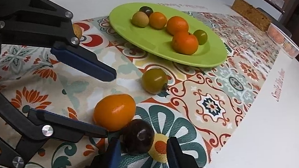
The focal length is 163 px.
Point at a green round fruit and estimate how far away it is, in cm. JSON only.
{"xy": [155, 80], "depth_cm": 16.4}
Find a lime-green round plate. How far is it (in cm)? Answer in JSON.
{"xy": [210, 60], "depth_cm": 22.3}
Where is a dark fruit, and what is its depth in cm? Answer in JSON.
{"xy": [139, 135], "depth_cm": 11.8}
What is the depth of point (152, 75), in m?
0.17
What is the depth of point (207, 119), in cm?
17.4
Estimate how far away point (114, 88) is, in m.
0.17
